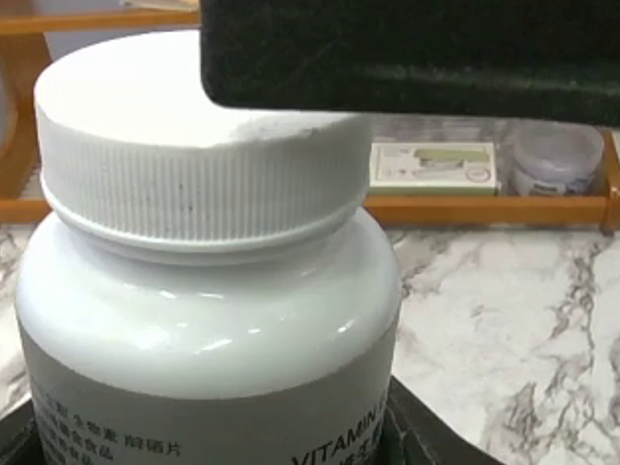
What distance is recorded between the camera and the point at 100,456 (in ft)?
0.296

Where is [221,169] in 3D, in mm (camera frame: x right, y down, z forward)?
(-9, -6, 75)

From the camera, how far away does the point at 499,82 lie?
66 millimetres

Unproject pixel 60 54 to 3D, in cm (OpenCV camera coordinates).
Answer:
(-24.0, -17.0, 75.0)

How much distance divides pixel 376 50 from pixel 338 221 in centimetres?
2.5

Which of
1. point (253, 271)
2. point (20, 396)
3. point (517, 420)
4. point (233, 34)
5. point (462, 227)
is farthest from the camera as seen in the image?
point (462, 227)

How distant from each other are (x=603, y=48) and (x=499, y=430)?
401mm

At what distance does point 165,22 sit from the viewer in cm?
53.7

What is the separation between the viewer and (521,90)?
66 mm

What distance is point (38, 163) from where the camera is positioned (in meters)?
0.698

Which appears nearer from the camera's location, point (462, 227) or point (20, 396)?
point (20, 396)

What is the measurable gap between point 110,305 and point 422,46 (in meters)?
0.043

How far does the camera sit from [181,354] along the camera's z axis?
8.2 centimetres

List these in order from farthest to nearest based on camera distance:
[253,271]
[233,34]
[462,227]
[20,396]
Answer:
1. [462,227]
2. [20,396]
3. [253,271]
4. [233,34]

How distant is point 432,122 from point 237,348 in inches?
24.49

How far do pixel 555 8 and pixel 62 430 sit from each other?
71 mm

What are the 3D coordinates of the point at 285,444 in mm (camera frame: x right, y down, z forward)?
(-3, 25, 89)

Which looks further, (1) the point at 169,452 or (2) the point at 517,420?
(2) the point at 517,420

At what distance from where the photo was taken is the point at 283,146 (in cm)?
7.7

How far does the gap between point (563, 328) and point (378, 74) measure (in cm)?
46.3

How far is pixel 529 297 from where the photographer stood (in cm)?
51.9

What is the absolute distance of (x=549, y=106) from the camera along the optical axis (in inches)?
2.62

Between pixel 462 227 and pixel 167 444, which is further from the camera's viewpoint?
pixel 462 227
